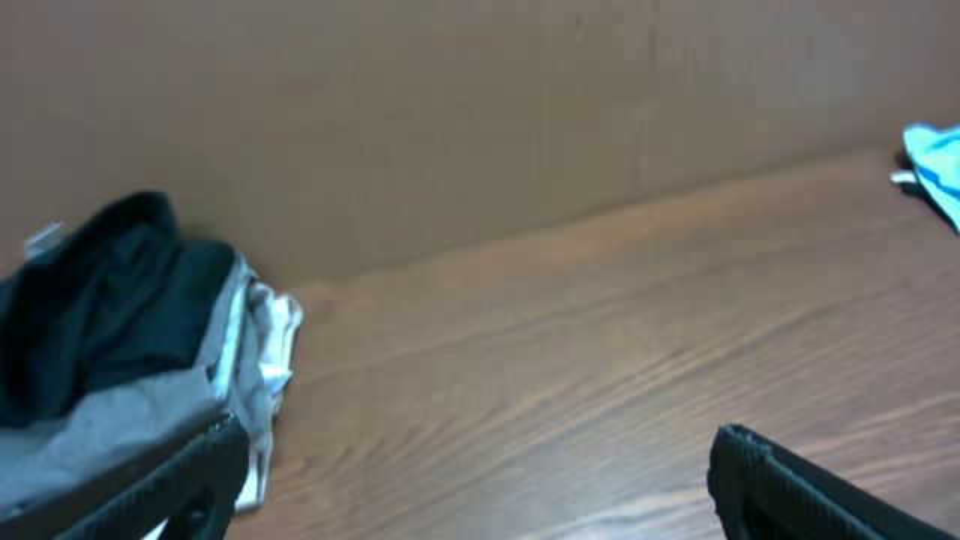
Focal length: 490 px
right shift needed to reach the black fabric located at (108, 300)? No
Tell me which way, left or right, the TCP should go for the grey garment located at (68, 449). left
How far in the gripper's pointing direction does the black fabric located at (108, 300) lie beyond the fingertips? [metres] 0.270
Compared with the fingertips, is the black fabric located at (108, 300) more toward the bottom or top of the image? Top
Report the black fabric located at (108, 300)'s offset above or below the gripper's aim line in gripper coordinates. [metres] down: 0.122
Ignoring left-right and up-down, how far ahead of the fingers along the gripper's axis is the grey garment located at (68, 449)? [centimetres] 18.2
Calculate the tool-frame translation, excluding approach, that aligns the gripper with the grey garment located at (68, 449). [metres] left: 0.295, down: 0.194
